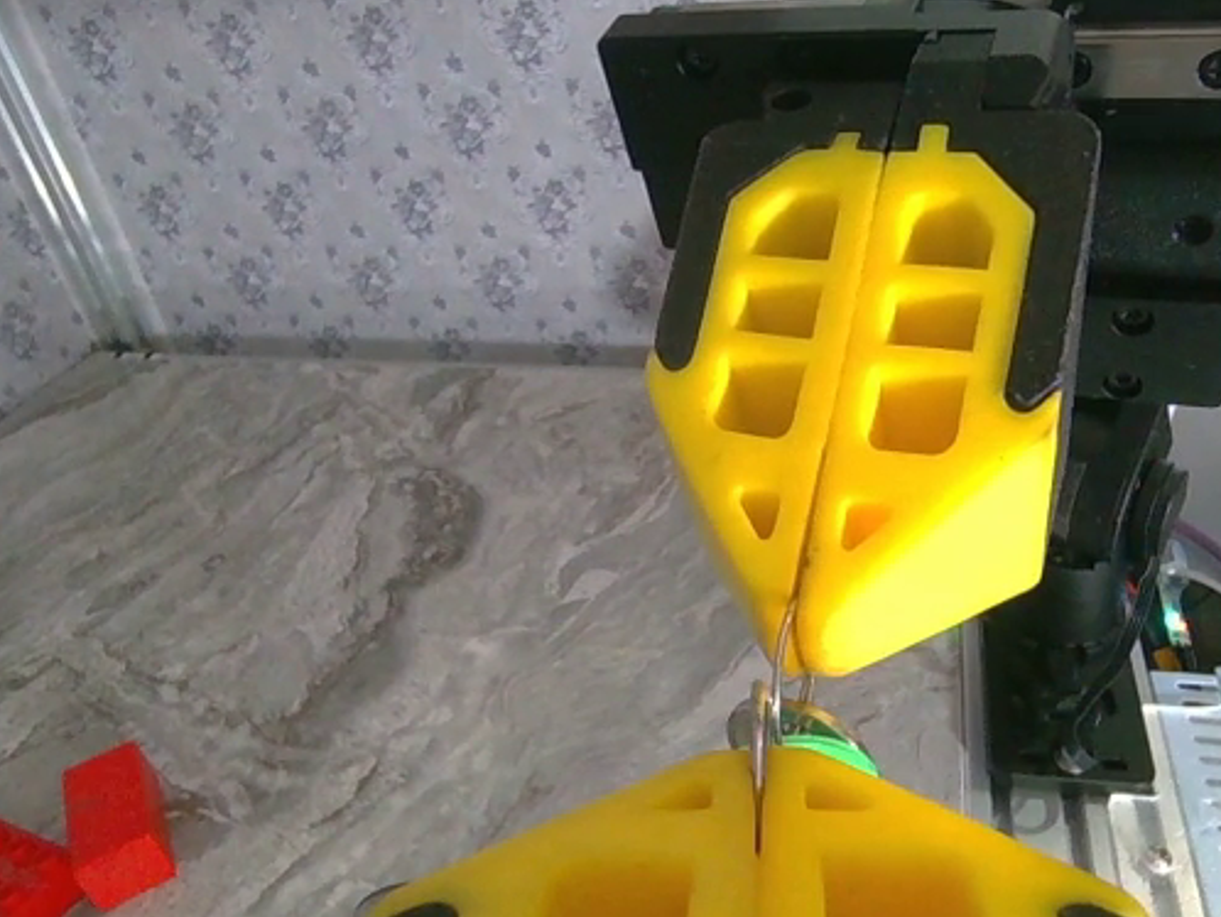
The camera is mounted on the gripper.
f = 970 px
How long is the red block @ (121, 849) at its longest point? A rough figure will do.
I'd say 6 centimeters.
depth from camera for the red block @ (121, 849)
A rough figure will do.
The camera is 39 centimeters from the red block @ (121, 849).
